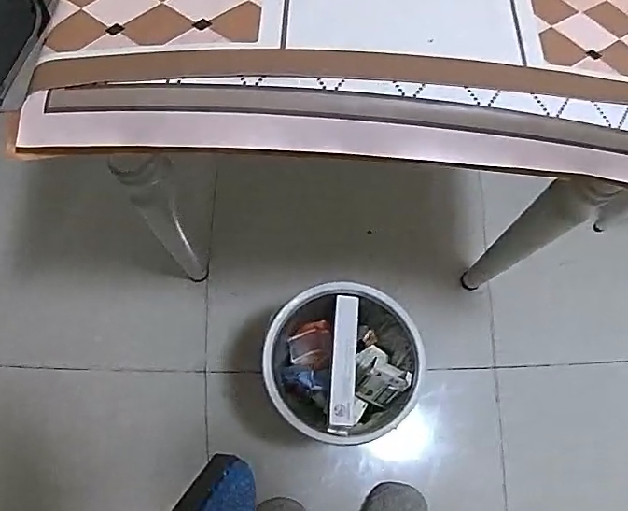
direct distance pixel [324, 399]–the long white box at [341, 363] - 10 cm
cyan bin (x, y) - not visible
viewer distance to pixel [33, 349] - 104 cm
round white trash bin (x, y) - [283, 399]
